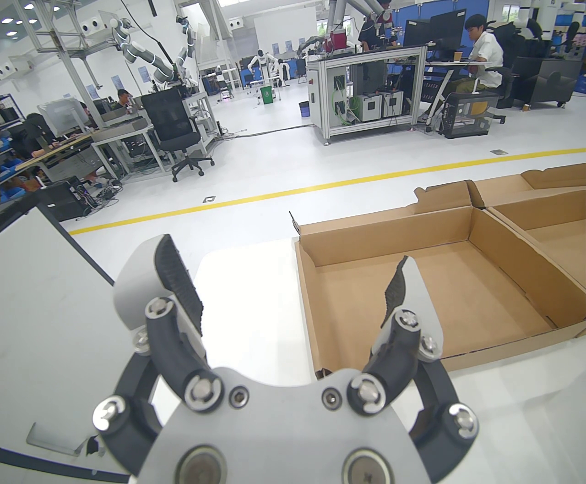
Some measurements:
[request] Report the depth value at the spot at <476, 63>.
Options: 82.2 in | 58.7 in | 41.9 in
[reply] 82.2 in
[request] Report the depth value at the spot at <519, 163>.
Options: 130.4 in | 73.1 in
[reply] 73.1 in
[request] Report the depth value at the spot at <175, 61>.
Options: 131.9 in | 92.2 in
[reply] 131.9 in
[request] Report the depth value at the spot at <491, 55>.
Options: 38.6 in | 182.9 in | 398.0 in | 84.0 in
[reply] 84.0 in
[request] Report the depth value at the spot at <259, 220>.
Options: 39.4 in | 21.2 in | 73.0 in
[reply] 73.0 in
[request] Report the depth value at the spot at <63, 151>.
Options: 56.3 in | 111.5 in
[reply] 111.5 in
